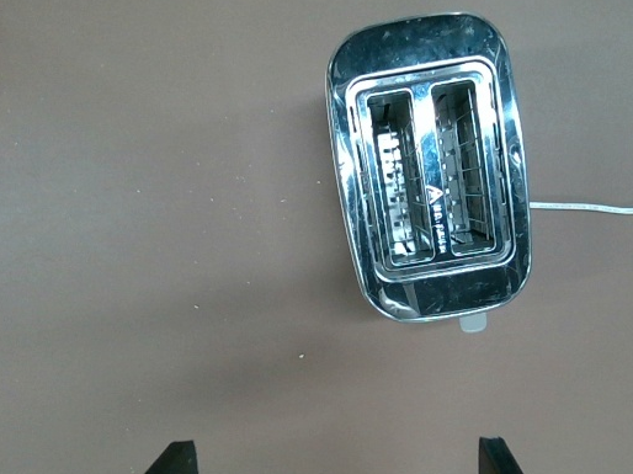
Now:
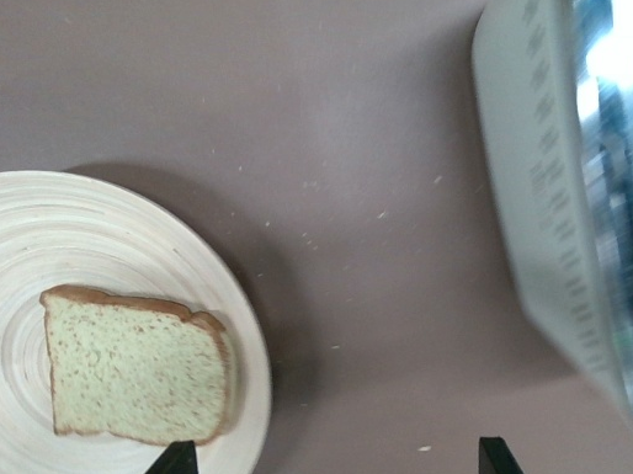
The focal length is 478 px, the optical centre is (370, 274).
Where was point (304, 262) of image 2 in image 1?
[233, 226]
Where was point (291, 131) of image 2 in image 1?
[231, 145]
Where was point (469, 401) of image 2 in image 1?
[331, 327]
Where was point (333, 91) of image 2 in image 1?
[258, 124]
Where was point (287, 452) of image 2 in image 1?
[212, 351]
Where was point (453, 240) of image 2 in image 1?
[326, 221]
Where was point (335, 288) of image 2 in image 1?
[251, 245]
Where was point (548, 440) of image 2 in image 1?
[381, 357]
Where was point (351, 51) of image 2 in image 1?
[271, 101]
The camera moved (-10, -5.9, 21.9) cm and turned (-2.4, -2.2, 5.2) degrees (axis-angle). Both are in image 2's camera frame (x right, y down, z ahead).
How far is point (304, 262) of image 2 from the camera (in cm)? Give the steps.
In image 1: (233, 226)
Lens distortion: small
Corrected for the turn = (233, 226) rotated by (2.4, 2.2, -5.2) degrees = (247, 218)
Parallax in x = 247 - 304 = -57 px
Pixels from centre = 247 - 370 = -123 px
Depth = (focal length · move right - pixels from centre · move ahead) / parallax = (478 · (-10) - (-123) · 21.9) / (-57) = (-4780 - (-2693.7)) / (-57) = -2086.3 / (-57) = 36.6 cm
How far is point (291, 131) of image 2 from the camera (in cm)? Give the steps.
In image 1: (231, 145)
Lens distortion: small
Corrected for the turn = (231, 145) rotated by (2.4, 2.2, -5.2) degrees = (237, 137)
Parallax in x = 237 - 291 = -54 px
Pixels from centre = 237 - 370 = -133 px
Depth = (focal length · move right - pixels from centre · move ahead) / parallax = (478 · (-10) - (-133) · 21.9) / (-54) = (-4780 - (-2912.7)) / (-54) = -1867.3 / (-54) = 34.6 cm
